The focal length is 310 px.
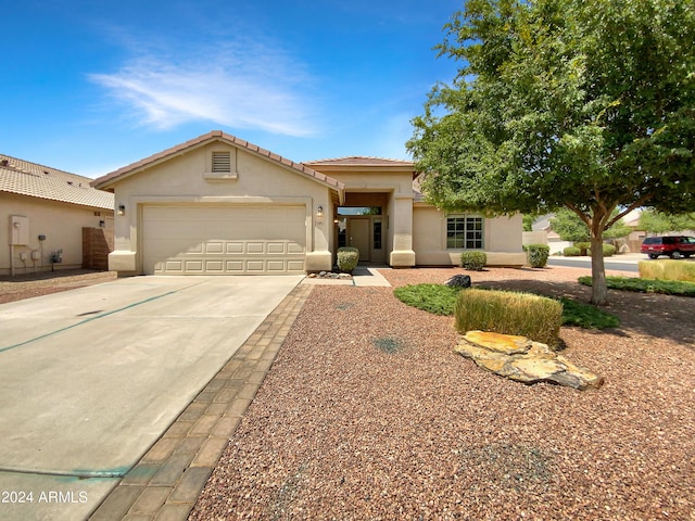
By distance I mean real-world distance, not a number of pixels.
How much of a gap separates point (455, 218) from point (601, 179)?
9.73 metres

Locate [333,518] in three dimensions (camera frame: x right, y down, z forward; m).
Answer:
(-0.07, 1.42, 1.68)

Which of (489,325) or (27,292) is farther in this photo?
(27,292)

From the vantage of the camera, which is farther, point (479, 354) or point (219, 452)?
point (479, 354)

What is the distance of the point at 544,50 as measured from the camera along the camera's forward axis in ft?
16.6

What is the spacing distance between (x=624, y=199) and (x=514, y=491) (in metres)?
6.84

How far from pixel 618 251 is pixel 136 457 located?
40.5 metres

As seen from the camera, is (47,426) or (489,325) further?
(489,325)

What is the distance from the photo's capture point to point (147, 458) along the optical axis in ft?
7.03

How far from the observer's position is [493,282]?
33.0 feet

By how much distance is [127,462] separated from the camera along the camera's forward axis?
2.10m

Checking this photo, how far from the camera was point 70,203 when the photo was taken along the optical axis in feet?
45.4

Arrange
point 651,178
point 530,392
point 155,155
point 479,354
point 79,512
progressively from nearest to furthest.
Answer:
point 79,512, point 530,392, point 479,354, point 651,178, point 155,155

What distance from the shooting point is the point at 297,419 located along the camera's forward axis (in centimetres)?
259

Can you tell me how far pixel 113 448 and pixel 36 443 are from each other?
0.60 m

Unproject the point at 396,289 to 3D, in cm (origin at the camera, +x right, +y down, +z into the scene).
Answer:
(131, 76, 815)

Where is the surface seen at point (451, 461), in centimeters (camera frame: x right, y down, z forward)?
(71, 138, 211)

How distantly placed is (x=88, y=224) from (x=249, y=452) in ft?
59.0

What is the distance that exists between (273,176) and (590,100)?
856cm

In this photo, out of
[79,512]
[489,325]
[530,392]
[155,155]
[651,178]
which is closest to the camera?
[79,512]

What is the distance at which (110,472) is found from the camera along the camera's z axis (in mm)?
2014

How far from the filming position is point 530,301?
4.44 m

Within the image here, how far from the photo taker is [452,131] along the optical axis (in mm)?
7301
